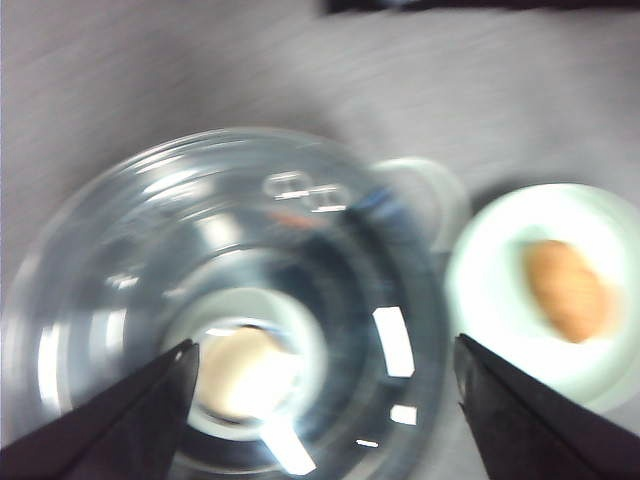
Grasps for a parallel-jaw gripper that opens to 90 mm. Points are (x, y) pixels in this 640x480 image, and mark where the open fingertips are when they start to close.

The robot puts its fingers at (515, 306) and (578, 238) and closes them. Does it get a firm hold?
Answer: Yes

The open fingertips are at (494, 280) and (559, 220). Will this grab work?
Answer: No

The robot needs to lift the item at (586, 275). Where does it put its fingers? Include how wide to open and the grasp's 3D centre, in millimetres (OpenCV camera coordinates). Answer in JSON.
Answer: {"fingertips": [[521, 310], [603, 270]], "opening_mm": 89, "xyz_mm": [206, 46, 408]}

